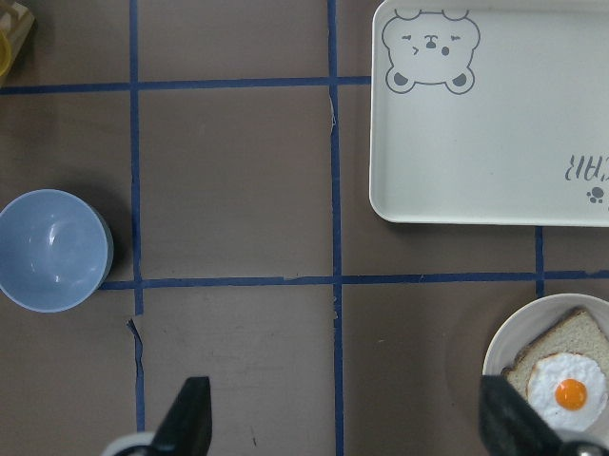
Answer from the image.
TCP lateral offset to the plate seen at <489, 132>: Right 0.200 m.
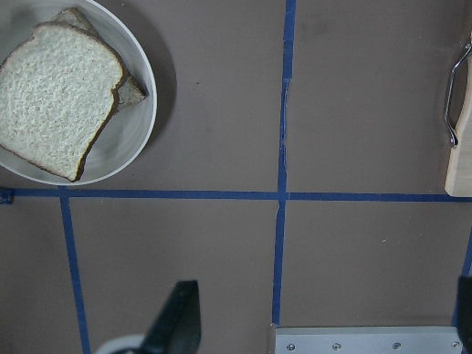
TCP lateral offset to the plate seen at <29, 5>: Left 0.264 m.
